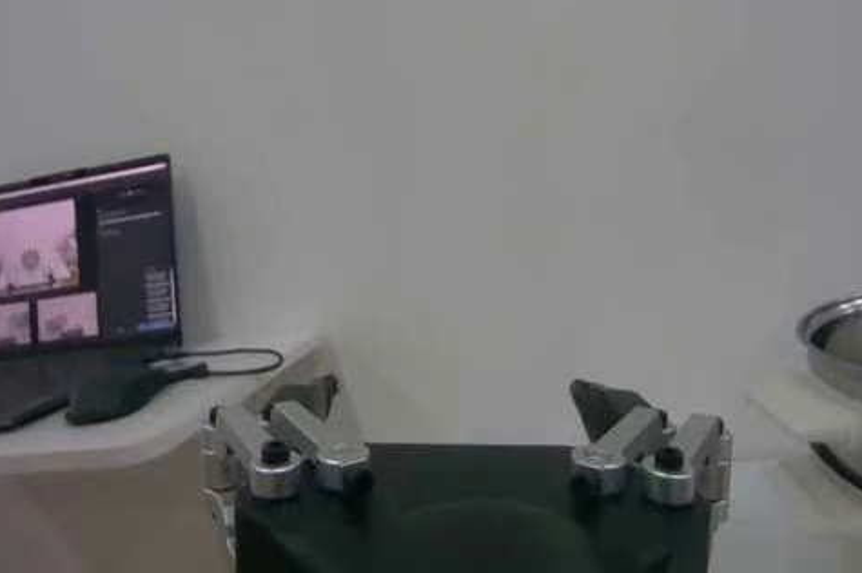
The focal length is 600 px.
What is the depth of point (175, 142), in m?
0.83
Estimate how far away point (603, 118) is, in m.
0.70
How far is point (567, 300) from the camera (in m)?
0.72
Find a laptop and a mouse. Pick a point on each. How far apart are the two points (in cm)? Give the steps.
Laptop: pixel (69, 291), depth ≈ 82.5 cm
Mouse: pixel (113, 390), depth ≈ 53.0 cm
Offset across the image ≈ 22.9 cm
Depth offset = 82.5 - 53.0 = 29.5 cm
Distance = sqrt(offset across the image^2 + depth offset^2) = sqrt(22.9^2 + 29.5^2) = 37.3 cm
